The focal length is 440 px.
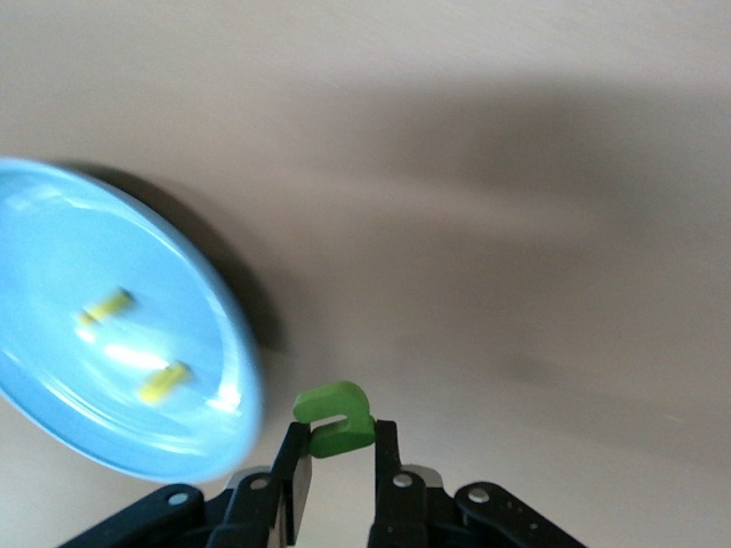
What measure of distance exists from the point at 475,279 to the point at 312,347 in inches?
3.49

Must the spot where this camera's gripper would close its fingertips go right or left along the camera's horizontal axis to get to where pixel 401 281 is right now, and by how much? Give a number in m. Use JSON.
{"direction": "right", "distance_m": 0.024}

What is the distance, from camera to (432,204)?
0.172m

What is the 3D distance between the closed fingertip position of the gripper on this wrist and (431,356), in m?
0.062

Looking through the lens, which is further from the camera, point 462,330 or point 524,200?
point 462,330

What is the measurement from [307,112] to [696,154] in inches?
5.26

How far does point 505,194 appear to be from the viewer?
163 mm

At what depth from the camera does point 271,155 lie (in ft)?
0.591

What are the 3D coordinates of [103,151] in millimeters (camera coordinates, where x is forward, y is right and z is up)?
(200, -121, 58)

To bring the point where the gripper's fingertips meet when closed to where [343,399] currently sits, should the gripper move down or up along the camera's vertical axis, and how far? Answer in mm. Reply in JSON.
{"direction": "up", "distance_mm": 23}

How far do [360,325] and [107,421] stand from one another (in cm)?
19.1

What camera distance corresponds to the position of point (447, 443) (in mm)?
227

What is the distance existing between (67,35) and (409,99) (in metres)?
0.144

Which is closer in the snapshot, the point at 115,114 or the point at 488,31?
the point at 488,31

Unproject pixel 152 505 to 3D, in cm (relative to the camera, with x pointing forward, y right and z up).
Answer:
(10.5, -5.2, -5.4)

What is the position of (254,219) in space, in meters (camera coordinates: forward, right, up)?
(0.196, -0.051, 0.026)

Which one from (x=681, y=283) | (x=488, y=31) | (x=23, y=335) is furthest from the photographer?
(x=23, y=335)

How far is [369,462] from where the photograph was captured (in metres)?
0.249

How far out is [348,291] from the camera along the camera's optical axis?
7.89 inches

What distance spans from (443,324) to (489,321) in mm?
20

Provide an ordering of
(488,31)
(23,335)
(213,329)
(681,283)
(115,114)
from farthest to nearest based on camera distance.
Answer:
(23,335) → (213,329) → (115,114) → (681,283) → (488,31)

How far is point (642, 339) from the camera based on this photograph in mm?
175

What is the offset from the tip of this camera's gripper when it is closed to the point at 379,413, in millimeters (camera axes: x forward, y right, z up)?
(66, 16, -8)

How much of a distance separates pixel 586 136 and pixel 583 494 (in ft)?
0.577

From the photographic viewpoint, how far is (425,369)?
20.9cm

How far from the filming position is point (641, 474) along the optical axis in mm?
205

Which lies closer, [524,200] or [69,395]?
[524,200]
